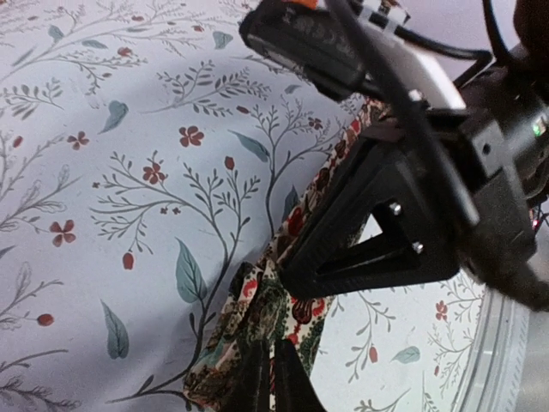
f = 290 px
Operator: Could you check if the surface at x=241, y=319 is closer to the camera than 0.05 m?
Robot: no
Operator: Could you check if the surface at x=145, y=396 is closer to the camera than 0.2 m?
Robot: yes
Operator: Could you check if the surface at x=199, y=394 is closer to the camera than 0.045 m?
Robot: no
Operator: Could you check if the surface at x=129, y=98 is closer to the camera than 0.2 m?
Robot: yes
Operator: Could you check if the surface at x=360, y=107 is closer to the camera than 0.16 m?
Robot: no
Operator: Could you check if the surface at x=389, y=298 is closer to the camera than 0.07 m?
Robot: no
